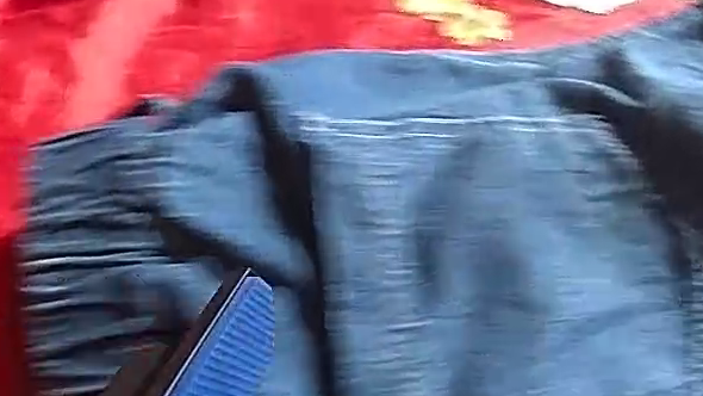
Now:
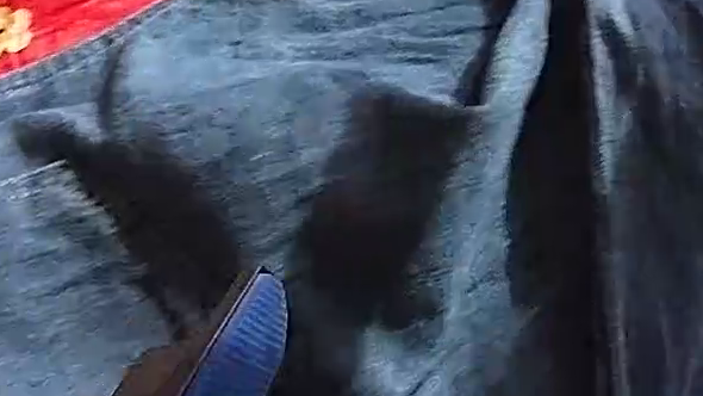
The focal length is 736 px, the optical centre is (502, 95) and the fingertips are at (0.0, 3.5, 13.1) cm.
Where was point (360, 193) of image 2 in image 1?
out of view
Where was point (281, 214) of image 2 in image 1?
out of view
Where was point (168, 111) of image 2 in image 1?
[681, 95]
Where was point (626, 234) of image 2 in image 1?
out of view
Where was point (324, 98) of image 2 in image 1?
out of view
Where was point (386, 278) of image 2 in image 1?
out of view
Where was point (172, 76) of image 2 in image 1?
[666, 77]
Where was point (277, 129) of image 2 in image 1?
out of view
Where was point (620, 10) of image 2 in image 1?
out of view
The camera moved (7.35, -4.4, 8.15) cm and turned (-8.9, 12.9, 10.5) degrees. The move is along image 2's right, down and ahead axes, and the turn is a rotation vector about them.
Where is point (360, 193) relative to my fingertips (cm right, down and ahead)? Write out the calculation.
Same point in image 1: out of view, so can't triangulate
Estimated depth: about 14.9 cm
Right of the camera = (x - centre x) * depth / focal length = (360 - 502) * 14.9 / 736 = -2.9 cm
Down from the camera = (y - centre y) * depth / focal length = (193 - 95) * 14.9 / 736 = 2.0 cm
From the fingertips = (right, down, depth) - fingertips = (-2.9, 2.0, 14.9) - (0.0, 3.5, 13.1) = (-2.9, -1.5, 1.8) cm
Would closing now pinch that exact spot? no
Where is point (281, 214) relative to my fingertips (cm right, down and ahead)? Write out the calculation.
Same point in image 1: out of view, so can't triangulate
Estimated depth: about 14.1 cm
Right of the camera: about -4.4 cm
Down from the camera: about 2.4 cm
From the fingertips = (right, down, depth) - fingertips = (-4.4, 2.4, 14.1) - (0.0, 3.5, 13.1) = (-4.4, -1.1, 1.0) cm
Would closing now pinch that exact spot? maybe
